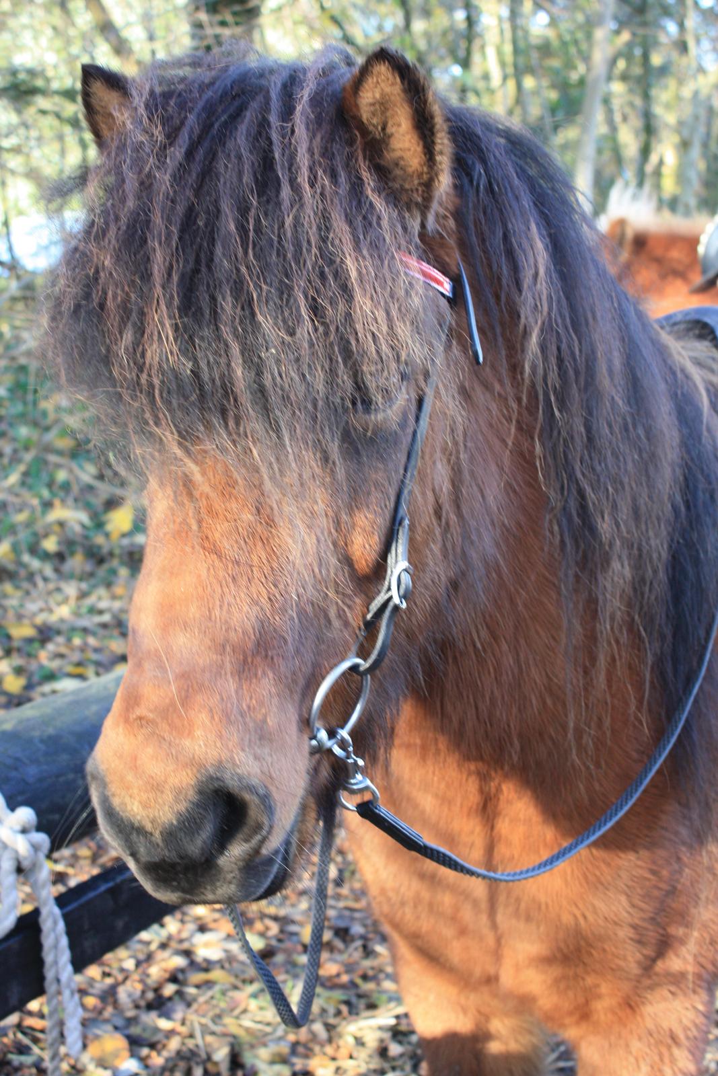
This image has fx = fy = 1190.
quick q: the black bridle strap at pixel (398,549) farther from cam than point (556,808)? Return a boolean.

False

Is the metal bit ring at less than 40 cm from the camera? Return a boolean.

False

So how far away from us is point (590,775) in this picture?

106.9 cm

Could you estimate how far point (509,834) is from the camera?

108.9 cm

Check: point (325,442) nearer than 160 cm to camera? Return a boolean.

True

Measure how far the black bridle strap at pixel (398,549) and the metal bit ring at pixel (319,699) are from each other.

12.5 cm

